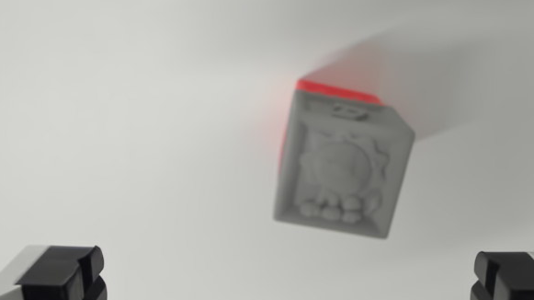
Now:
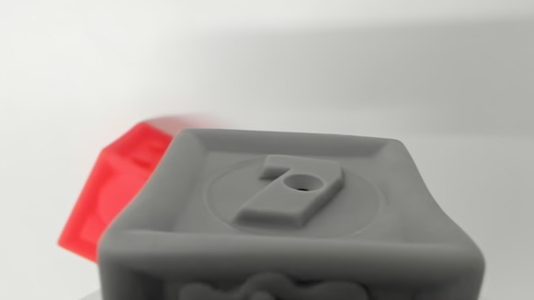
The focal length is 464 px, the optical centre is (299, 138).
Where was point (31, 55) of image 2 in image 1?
[201, 50]
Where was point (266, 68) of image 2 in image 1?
[389, 2]
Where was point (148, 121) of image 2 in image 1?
[303, 77]
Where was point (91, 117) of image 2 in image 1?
[257, 87]
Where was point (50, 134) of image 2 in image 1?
[228, 111]
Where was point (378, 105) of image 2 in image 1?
[492, 4]
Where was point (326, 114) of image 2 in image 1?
[449, 26]
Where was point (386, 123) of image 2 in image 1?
[502, 18]
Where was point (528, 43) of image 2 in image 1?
out of view
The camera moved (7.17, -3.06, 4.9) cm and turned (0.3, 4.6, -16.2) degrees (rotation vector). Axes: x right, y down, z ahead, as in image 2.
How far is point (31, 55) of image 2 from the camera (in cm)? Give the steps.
Match in image 1: (201, 50)
Lens distortion: small
Corrected for the turn = (201, 50) rotated by (-0.3, -4.6, 16.2) degrees = (191, 21)
Parallax in x = 191 − 31 = 160 px
Pixels from centre = 191 − 299 = -108 px
Depth = (focal length × move right − pixels from centre × move ahead) / parallax = (464 × 7.17 − (-108) × 4.9) / 160 = (3326.88 − (-529.2)) / 160 = 3856.08 / 160 = 24.1 cm
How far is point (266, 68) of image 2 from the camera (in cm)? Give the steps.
Match in image 1: (389, 2)
Lens distortion: small
Corrected for the turn = (389, 2) rotated by (-0.3, -4.6, 16.2) degrees = (385, 31)
Parallax in x = 385 − 266 = 119 px
Pixels from centre = 385 − 299 = 86 px
Depth = (focal length × move right − pixels from centre × move ahead) / parallax = (464 × 7.17 − 86 × 4.9) / 119 = (3326.88 − 421.4) / 119 = 2905.48 / 119 = 24.4 cm
